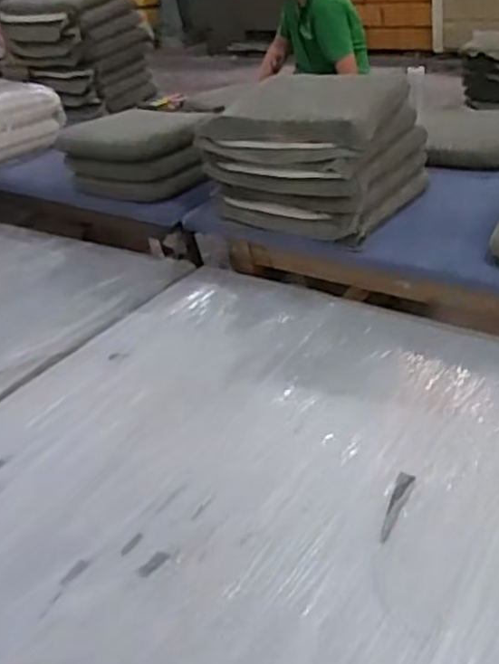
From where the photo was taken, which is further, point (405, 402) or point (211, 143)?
point (211, 143)

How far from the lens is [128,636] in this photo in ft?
3.542

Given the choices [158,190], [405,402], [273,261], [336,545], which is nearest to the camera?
[336,545]

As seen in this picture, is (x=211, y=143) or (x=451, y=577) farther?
(x=211, y=143)

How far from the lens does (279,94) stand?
1.745 metres

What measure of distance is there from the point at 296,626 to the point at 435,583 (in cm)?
22.3

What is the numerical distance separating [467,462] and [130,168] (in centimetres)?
140.8

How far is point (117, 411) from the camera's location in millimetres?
1542

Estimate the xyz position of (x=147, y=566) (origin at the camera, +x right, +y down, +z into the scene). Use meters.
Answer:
(-0.169, 0.397, 1.178)

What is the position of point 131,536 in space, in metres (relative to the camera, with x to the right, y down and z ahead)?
(-0.204, 0.363, 1.238)

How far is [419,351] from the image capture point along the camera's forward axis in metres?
1.528

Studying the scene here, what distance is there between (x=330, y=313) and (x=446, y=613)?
877 millimetres

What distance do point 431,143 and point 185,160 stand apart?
29.87 inches

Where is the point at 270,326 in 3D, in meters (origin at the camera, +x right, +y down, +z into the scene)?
(0.056, -0.015, 1.716)

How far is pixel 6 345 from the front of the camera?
1.823 meters

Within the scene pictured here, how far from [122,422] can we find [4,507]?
27.8cm

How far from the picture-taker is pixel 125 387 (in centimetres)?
161.2

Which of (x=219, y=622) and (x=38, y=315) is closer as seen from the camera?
(x=219, y=622)

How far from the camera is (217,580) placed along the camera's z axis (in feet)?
3.714

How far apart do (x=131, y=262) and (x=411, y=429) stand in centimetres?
110.6

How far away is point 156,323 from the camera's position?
1.837 meters

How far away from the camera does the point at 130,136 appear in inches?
81.09

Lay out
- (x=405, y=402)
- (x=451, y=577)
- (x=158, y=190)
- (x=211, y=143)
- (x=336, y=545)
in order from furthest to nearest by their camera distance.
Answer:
1. (x=158, y=190)
2. (x=211, y=143)
3. (x=405, y=402)
4. (x=336, y=545)
5. (x=451, y=577)
